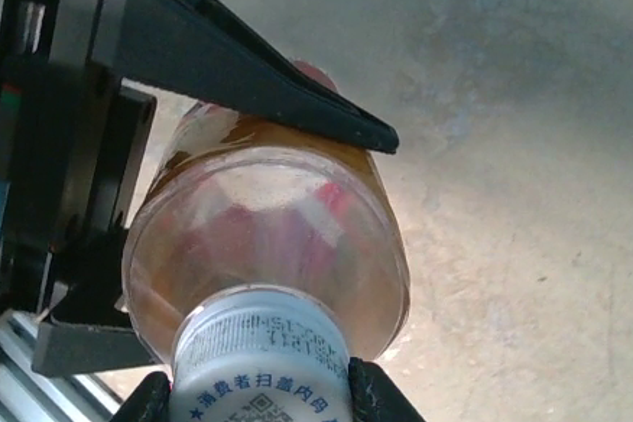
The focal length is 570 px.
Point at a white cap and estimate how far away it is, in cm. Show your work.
Pixel: (244, 386)
Edge pixels: (171, 394), (349, 394)
Size in the image = 349 - 171 = 178 px
True size ≈ 2.8 cm
Distance = focal length · true size / size in the image = 570 · 2.8 / 178 = 9.0 cm
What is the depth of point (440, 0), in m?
0.330
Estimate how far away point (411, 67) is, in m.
0.331
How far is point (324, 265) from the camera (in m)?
0.120
